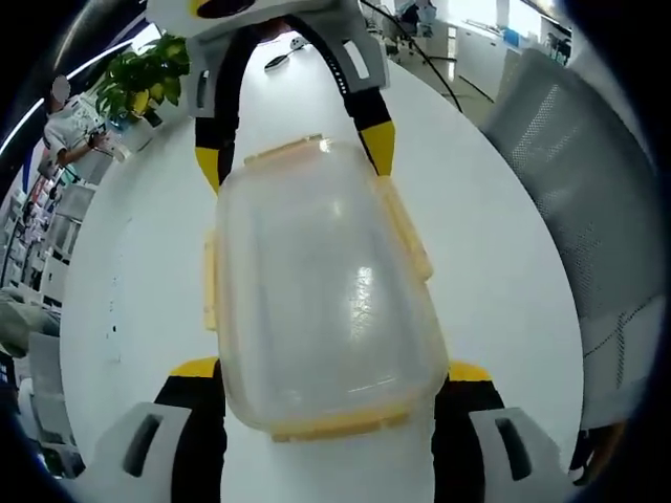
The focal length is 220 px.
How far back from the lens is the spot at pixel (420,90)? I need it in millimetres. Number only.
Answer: 276
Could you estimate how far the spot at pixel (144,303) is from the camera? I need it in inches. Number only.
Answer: 8.0
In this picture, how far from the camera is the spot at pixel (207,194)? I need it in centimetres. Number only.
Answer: 24.8
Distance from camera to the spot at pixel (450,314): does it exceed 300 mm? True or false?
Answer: false
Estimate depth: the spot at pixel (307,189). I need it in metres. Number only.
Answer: 0.175
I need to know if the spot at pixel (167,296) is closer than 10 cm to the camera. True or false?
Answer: false
